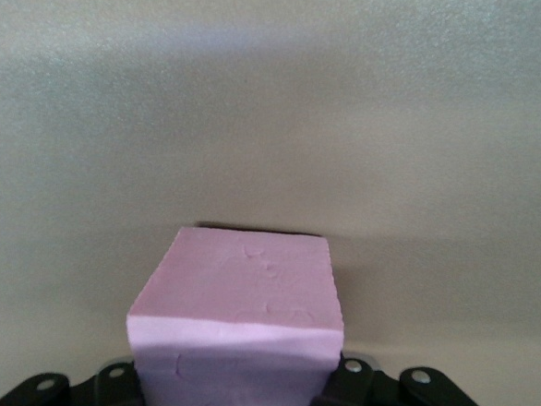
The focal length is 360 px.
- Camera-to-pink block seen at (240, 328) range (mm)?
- 97 millimetres
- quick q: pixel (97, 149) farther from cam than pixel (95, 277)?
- no
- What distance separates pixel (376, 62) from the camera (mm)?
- 127 millimetres
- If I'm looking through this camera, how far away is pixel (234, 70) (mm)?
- 134 millimetres
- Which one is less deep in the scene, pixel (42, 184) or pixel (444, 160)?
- pixel (444, 160)
